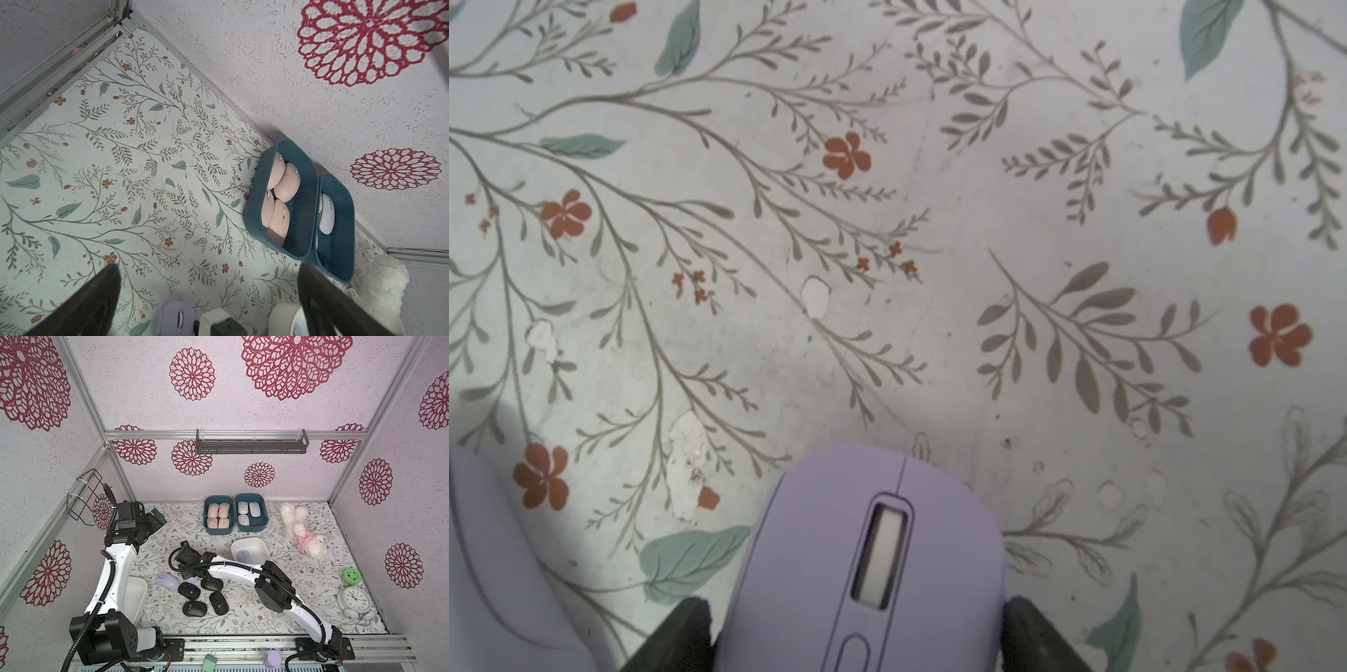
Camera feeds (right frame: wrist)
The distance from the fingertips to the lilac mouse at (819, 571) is 2.4 cm.
